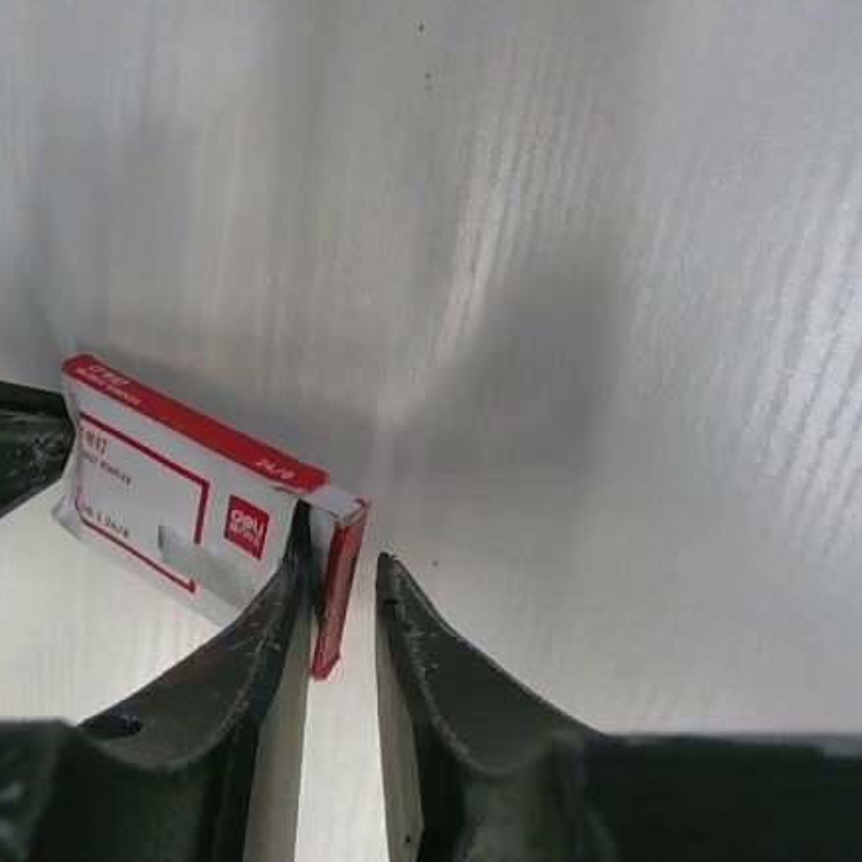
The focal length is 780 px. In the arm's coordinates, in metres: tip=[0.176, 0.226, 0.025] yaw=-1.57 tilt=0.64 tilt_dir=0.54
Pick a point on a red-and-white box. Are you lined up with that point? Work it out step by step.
Red-and-white box: pixel (178, 497)
Where the gripper would land if lowered vertically: (342, 573)
Offset right in the image ~ -0.034 m
Offset up in the image ~ 0.011 m
Image right, in the arm's axes = (cos(yaw), sin(yaw)) = (cos(-1.57), sin(-1.57)) = (0.001, -1.000)
Image up, in the arm's axes = (-sin(yaw), cos(yaw)) = (1.000, 0.001)
Move = offset right * image right + offset up * image up = -0.034 * (0.001, -1.000) + 0.011 * (1.000, 0.001) = (0.011, 0.034) m
Goal = tip + move = (0.176, 0.226) + (0.011, 0.034) = (0.187, 0.260) m
Length of the move = sqrt(0.011**2 + 0.034**2) = 0.036 m
Lined up (within 0.02 m)? 0.036 >= 0.02, so no
